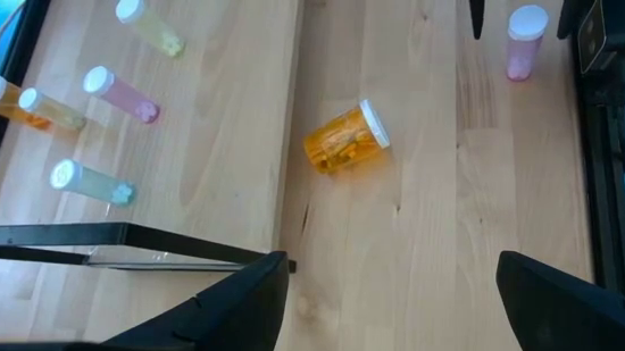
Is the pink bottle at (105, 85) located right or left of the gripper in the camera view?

left

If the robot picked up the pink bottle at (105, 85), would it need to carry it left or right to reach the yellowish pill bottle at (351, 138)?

right

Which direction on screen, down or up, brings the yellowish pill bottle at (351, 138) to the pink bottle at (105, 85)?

up

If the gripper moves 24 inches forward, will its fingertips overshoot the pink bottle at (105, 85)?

yes

